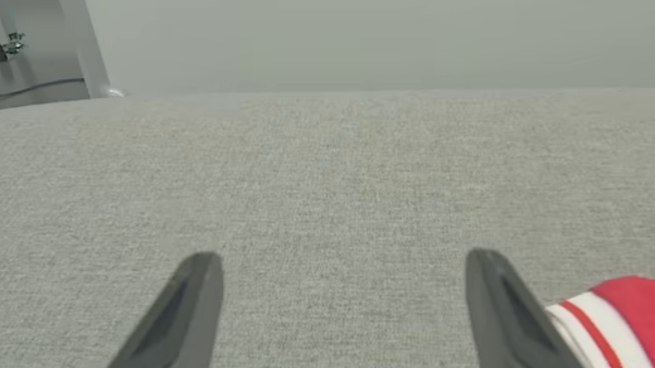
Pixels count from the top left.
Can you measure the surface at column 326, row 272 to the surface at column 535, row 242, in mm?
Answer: 82 millimeters.
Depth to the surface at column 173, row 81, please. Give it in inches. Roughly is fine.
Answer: 26 inches.
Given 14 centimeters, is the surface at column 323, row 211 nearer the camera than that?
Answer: No.
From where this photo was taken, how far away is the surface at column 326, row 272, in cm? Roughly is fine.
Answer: 23 centimeters.
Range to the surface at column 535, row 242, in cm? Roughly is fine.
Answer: 24 centimeters.
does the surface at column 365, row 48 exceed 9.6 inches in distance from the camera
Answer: Yes.
